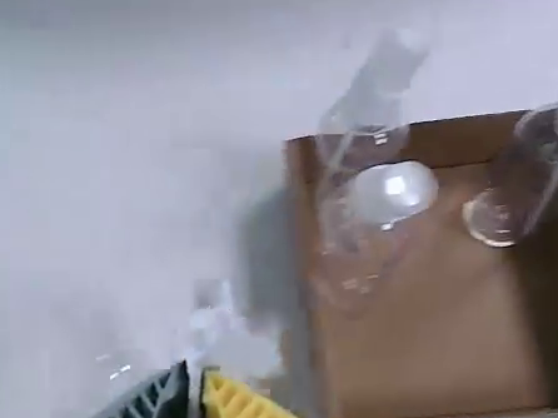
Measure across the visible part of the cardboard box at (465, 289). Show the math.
True span ≈ 15.4 cm
Edges: (446, 121), (480, 417)
Span in pixels = sqrt((480 - 446)^2 + (417 - 121)^2) = 298 px
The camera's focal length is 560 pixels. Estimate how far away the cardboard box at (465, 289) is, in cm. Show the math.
Depth = focal length * true span / span in pixels = 560 * 15.4 / 298 = 28.9 cm
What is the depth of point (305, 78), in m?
0.358
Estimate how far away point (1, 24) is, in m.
0.362
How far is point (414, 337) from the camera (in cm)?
30.8
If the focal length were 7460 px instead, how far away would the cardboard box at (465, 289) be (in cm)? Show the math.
Depth = focal length * true span / span in pixels = 7460 * 15.4 / 298 = 385.5 cm
